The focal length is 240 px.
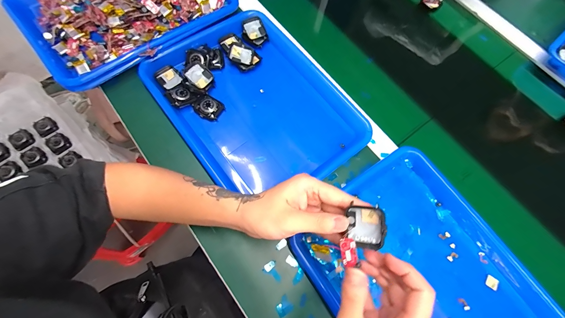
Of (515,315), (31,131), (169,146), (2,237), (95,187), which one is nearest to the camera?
(2,237)

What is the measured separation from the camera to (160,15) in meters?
0.439

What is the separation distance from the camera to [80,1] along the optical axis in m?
0.446

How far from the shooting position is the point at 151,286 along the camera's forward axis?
16.10 inches

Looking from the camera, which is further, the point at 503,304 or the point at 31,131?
the point at 31,131

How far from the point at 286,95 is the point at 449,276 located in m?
0.367

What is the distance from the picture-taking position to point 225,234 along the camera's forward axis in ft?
1.151

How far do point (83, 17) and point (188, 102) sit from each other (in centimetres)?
22.8

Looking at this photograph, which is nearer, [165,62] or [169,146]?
[165,62]

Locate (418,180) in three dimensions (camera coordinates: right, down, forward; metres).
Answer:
(0.214, 0.034, 0.384)

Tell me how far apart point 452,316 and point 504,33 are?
587 millimetres

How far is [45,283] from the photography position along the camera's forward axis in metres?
0.280

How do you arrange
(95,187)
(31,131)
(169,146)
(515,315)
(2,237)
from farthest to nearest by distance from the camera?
(169,146) → (31,131) → (515,315) → (95,187) → (2,237)

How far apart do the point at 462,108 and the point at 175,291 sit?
1438mm

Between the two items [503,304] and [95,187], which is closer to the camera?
[95,187]

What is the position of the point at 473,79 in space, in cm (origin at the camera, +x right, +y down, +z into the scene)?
(89.5, -37.0, 114.7)

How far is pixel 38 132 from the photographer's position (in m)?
0.520

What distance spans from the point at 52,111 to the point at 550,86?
107.2 cm

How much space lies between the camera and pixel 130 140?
0.717 m

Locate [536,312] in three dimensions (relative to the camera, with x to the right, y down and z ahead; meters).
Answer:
(0.345, 0.208, 0.333)

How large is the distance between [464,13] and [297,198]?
0.675 m

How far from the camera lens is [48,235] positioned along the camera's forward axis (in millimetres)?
261

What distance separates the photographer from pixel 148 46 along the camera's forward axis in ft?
1.294
